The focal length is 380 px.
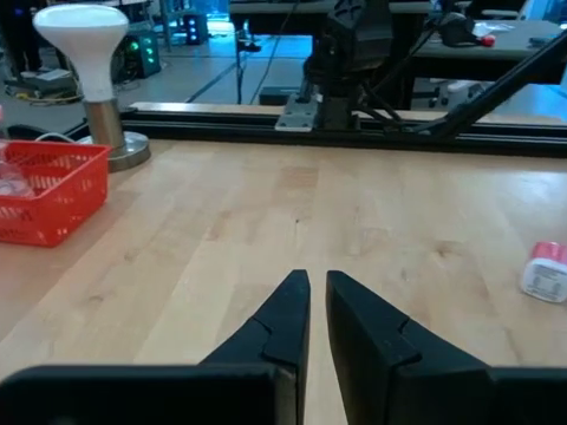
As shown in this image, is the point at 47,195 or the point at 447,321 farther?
the point at 47,195

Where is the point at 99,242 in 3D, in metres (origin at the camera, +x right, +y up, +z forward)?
(-0.163, -0.027, 0.337)

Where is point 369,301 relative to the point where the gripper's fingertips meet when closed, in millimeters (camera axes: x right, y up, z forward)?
(9, 1, -26)

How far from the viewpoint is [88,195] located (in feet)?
1.181

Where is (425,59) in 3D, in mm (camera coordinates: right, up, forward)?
(294, 317, 794)

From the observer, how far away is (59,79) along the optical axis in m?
3.388

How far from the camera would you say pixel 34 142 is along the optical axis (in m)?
0.390

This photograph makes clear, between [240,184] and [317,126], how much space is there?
0.522ft

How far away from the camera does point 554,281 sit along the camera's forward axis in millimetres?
261

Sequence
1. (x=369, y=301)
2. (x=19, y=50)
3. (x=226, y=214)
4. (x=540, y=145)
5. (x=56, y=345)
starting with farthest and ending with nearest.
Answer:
1. (x=19, y=50)
2. (x=540, y=145)
3. (x=226, y=214)
4. (x=56, y=345)
5. (x=369, y=301)

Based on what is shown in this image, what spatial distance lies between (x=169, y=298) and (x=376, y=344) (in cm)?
23.7

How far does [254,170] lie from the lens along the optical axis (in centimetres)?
45.6

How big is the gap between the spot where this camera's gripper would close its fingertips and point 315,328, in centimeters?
15.4

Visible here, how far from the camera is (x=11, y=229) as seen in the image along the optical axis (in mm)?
322

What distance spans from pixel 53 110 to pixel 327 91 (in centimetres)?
343.0

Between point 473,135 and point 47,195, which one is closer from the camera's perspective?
point 47,195

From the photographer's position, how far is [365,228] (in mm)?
351

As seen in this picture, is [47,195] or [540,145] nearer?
[47,195]

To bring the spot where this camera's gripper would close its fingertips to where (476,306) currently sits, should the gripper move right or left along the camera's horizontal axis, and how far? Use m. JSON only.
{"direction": "right", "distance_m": 0.126}

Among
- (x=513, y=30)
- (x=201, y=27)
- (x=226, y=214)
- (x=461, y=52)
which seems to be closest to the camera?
(x=226, y=214)

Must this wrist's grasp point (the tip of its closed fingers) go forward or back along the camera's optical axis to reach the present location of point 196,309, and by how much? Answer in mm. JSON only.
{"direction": "forward", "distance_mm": 158}

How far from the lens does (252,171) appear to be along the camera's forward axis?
1.486ft

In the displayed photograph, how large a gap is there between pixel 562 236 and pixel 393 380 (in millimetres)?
361

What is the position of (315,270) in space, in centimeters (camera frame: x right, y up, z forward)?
(2.5, -4.6, 30.1)

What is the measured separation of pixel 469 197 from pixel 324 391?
276mm

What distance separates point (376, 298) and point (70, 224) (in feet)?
1.094

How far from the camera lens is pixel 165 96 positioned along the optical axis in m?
3.313
